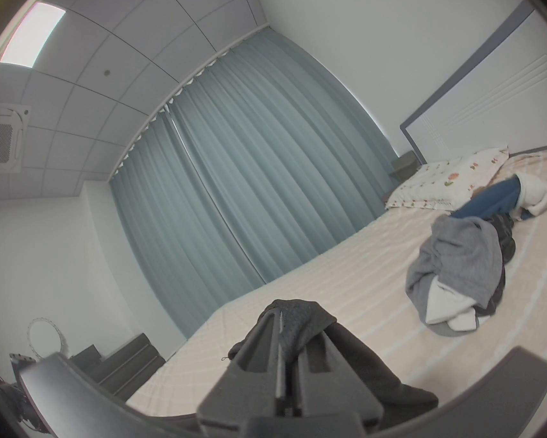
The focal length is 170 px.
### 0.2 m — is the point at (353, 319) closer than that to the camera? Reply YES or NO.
NO

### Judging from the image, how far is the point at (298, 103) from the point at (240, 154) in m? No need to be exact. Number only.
0.7

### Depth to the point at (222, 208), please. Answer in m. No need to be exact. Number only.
1.6

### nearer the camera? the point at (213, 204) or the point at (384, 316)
point at (384, 316)

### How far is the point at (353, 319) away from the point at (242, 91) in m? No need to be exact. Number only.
2.0

